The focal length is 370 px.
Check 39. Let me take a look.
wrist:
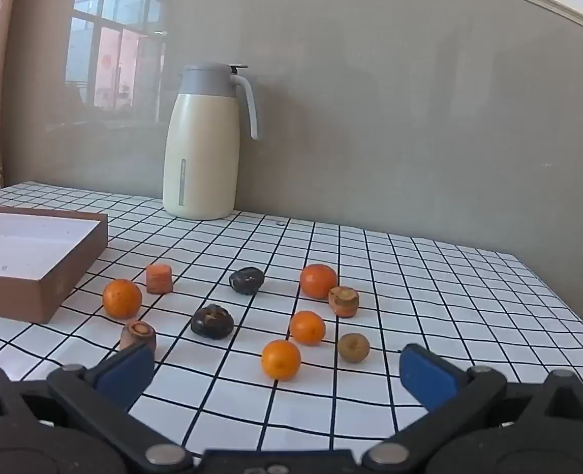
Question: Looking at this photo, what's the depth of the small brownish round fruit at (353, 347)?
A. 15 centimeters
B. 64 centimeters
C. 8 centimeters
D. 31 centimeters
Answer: D

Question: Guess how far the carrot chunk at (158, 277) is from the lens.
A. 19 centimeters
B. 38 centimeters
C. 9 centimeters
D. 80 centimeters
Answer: B

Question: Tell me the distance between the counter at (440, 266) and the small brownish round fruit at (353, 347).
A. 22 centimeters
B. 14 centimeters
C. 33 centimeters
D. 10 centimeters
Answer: C

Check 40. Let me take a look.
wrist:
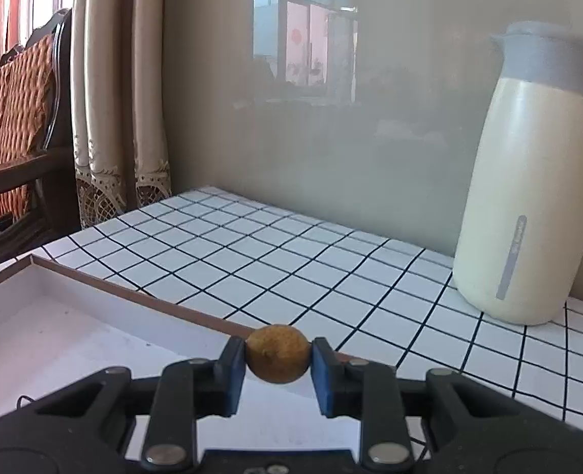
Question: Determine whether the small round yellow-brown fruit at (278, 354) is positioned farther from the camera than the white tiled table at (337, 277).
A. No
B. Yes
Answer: A

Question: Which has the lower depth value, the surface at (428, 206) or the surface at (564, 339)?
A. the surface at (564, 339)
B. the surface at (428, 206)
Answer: A

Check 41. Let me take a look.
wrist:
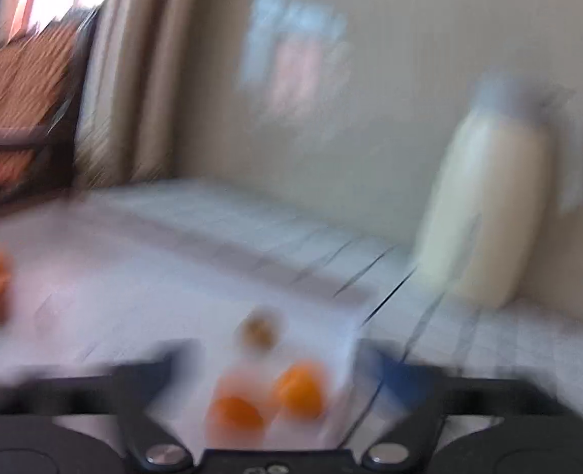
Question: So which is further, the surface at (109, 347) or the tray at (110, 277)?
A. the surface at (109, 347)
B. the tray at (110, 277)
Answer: B

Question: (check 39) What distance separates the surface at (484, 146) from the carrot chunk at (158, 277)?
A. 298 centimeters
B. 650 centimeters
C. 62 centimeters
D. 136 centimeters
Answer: C

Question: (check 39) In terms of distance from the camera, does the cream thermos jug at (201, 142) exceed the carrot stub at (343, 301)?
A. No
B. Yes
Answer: B

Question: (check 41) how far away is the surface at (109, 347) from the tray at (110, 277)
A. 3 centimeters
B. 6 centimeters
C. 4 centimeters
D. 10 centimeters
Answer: D

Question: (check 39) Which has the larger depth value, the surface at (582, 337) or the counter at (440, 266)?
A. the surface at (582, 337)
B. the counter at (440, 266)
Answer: B

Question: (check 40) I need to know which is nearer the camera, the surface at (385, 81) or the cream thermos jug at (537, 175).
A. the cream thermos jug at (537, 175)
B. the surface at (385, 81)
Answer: A

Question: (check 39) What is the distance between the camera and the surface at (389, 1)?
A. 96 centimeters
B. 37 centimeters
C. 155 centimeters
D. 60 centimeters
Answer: D

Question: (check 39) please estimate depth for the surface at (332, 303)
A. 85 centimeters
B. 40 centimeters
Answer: B

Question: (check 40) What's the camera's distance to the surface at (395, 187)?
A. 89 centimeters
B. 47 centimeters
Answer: B

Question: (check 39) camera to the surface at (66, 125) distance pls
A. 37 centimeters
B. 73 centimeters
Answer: B

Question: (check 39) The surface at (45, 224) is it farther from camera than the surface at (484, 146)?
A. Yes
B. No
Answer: B

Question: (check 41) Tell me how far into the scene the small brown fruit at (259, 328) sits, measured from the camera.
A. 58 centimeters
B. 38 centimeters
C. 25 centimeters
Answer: C

